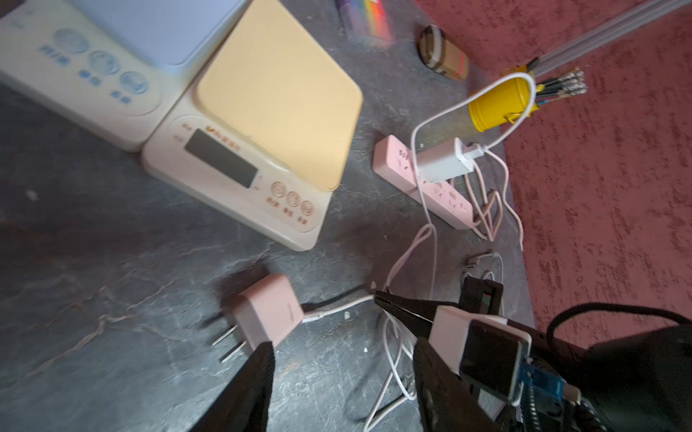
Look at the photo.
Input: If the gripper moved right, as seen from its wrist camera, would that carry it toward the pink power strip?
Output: Yes
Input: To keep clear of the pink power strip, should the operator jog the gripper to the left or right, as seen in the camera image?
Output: Left
